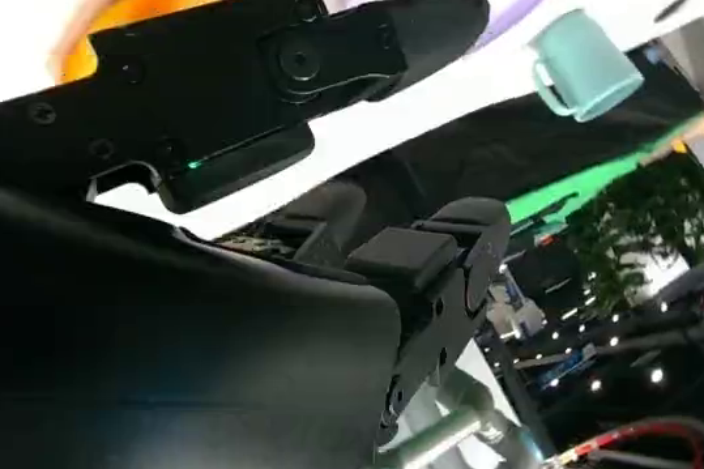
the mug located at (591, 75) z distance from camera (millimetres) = 509
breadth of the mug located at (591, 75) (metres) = 0.111
